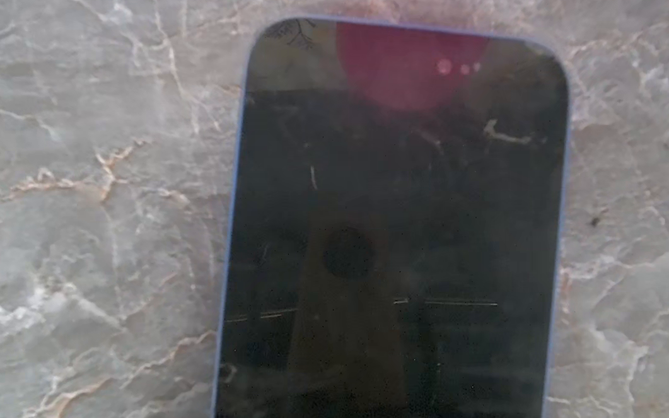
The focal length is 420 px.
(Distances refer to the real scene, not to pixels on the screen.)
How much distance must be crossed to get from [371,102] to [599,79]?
0.06 m

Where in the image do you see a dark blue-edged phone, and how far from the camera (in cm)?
[391, 294], 9.0 cm

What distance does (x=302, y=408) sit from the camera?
0.288 feet

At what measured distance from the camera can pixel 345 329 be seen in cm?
9.0

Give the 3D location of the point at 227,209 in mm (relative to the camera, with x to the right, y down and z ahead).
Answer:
(-25, 1, 102)

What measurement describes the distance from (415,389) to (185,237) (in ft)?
0.20

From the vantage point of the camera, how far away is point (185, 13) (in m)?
0.11

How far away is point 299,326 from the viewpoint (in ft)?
0.29

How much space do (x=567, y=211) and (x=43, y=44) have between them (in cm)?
13.0

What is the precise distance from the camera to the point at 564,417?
9.6 centimetres

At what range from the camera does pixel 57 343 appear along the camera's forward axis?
98 millimetres

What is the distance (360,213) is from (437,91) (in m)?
0.03

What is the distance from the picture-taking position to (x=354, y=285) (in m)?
0.09

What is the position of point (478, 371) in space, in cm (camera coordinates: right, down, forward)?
(3.1, 3.3, 8.8)

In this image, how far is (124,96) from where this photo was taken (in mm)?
105
